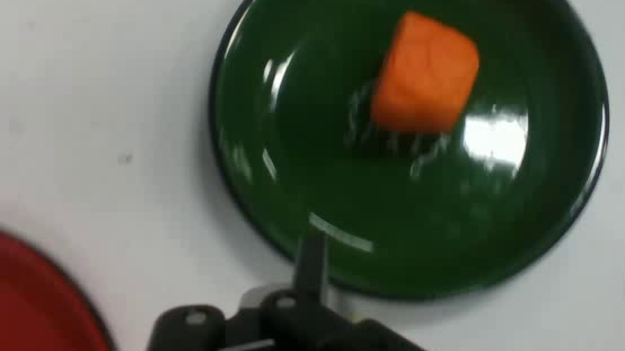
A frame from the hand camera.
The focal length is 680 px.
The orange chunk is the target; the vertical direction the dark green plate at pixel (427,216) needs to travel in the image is up.
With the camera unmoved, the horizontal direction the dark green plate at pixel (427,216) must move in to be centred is left.
